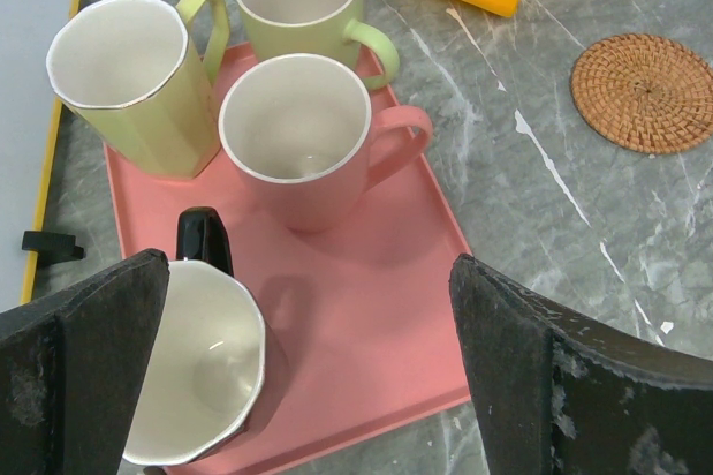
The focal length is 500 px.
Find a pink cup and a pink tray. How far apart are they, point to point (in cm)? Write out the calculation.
Pink cup: pixel (297, 118), depth: about 31.7 cm
Pink tray: pixel (380, 315), depth: about 32.0 cm
Difference in the image plane: about 13.7 cm
Depth difference = 32.0 - 31.7 = 0.3 cm
Distance = sqrt(difference in the image plane^2 + depth difference^2) = sqrt(13.7^2 + 0.3^2) = 13.7 cm
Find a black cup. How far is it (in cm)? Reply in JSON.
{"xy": [197, 372], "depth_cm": 30.2}
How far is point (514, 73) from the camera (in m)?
0.390
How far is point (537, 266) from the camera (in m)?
0.327
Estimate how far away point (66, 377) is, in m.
0.092
